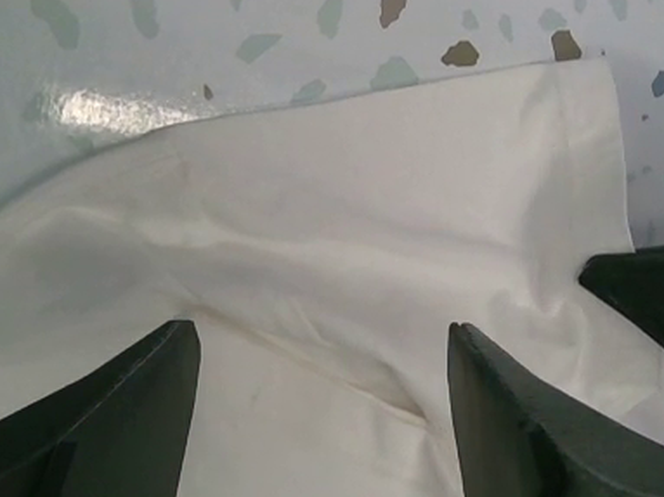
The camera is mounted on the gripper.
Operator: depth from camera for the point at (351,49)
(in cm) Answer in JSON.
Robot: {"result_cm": 25.9}
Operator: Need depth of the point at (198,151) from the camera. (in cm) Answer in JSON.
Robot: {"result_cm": 23.8}
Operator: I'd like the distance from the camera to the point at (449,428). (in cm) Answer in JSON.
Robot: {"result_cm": 31.3}
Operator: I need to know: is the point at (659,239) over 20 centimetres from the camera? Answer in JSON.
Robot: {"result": true}
